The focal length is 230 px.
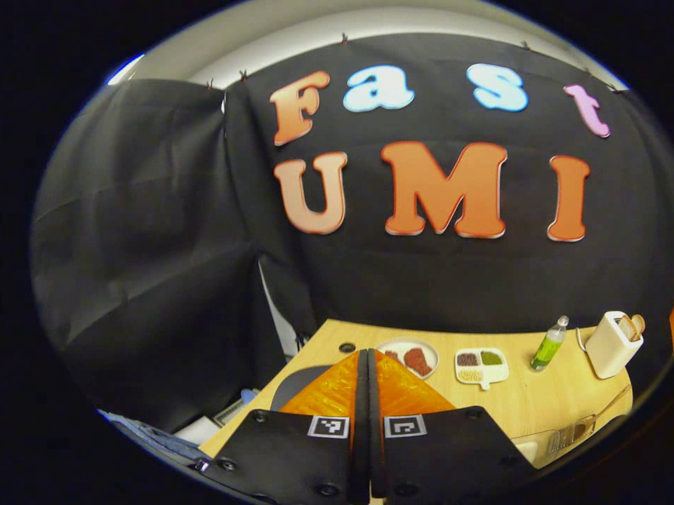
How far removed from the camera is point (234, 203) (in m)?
0.911

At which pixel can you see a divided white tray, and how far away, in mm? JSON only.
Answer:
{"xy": [481, 366], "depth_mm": 448}

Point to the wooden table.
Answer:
(523,400)

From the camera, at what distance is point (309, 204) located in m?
0.803

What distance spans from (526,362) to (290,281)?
104.6 cm

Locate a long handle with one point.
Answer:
(611, 404)

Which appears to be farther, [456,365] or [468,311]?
[468,311]

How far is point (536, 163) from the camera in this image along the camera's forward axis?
0.387 meters

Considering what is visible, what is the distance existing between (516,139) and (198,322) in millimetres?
1267

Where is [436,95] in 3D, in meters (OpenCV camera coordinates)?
(0.272, -0.529, 0.453)

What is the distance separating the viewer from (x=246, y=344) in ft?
3.307

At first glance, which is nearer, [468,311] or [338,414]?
[338,414]

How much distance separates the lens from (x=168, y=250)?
0.604m

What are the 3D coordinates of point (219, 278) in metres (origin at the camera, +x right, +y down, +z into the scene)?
(-0.477, 0.116, 0.810)

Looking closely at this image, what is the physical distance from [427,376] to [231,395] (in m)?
1.072

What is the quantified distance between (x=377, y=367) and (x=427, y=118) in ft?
2.215

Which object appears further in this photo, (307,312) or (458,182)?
(307,312)

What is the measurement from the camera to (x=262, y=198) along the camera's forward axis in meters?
0.928

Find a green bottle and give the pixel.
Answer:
(549, 345)

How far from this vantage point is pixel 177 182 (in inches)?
24.79

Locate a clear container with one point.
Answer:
[569,436]

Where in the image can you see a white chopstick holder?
(613, 345)

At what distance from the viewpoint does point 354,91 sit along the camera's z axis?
56.3cm
